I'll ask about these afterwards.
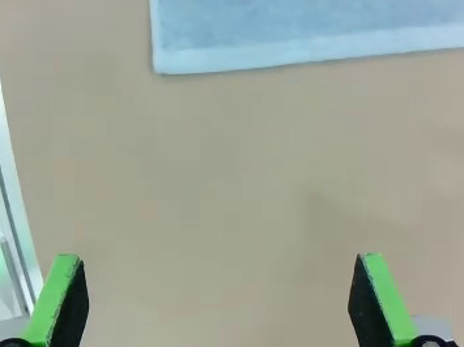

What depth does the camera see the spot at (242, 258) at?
37.5 centimetres.

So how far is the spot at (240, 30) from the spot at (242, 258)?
17.7 centimetres.

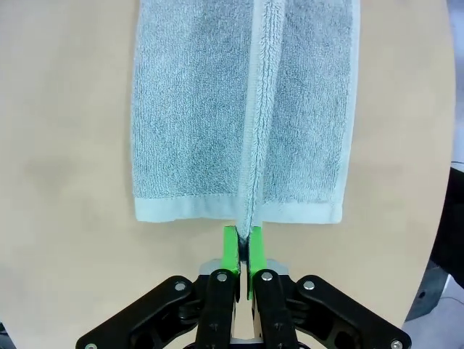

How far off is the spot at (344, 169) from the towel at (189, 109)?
13.2 centimetres.

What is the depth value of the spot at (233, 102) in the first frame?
35.0 centimetres.

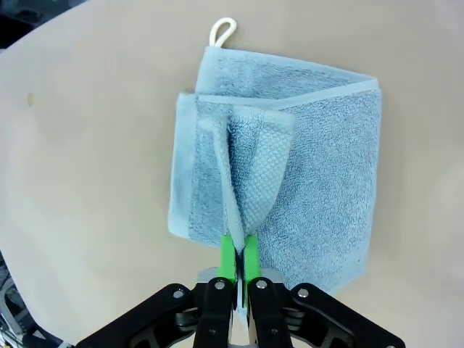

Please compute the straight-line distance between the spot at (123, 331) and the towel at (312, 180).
18.6 centimetres.

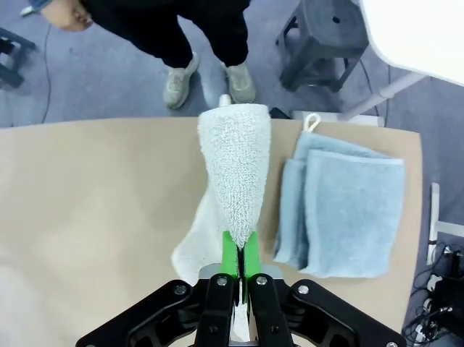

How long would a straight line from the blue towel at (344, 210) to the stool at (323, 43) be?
77.5 centimetres.

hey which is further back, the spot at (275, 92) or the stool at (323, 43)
The spot at (275, 92).

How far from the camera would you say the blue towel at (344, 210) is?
34.0 centimetres.

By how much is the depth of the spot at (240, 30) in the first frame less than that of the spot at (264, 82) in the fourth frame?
92.8 centimetres.

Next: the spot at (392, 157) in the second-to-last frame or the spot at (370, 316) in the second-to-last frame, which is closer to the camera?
The spot at (392, 157) in the second-to-last frame.

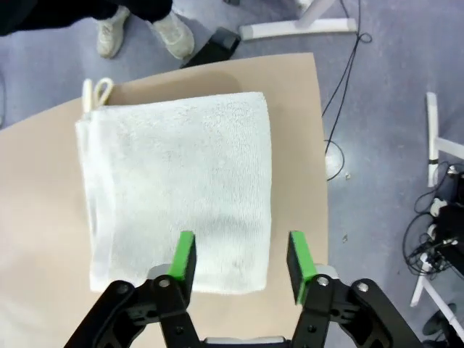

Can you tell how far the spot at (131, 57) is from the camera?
102.0 centimetres.

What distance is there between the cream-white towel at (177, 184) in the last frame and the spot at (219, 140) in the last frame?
5.3 centimetres.

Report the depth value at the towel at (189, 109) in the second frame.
19.1 centimetres.

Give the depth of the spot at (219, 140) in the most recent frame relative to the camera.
20.8 centimetres.

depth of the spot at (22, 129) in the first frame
36.0 centimetres.

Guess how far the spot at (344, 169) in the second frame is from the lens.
20.3 centimetres.

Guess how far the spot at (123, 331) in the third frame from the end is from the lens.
8.2 centimetres.

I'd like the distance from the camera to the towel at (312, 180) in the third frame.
22.0 centimetres.

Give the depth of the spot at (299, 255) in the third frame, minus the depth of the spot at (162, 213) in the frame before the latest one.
-12.9 centimetres.

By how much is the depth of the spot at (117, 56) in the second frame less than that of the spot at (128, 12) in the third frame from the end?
3.6 centimetres.

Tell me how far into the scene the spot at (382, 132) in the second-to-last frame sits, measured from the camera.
36.7 centimetres.

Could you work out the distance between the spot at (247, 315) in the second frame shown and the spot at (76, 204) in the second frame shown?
19.4 centimetres.

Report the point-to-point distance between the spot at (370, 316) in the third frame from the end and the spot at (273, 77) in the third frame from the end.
29.1 centimetres.

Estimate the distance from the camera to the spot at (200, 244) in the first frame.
37.4 centimetres.

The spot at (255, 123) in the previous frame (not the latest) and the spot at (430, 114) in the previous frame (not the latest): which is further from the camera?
The spot at (430, 114) in the previous frame (not the latest).

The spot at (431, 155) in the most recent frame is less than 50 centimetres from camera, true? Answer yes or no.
No.

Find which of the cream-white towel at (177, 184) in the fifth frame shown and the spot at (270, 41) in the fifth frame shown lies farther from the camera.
The spot at (270, 41) in the fifth frame shown.

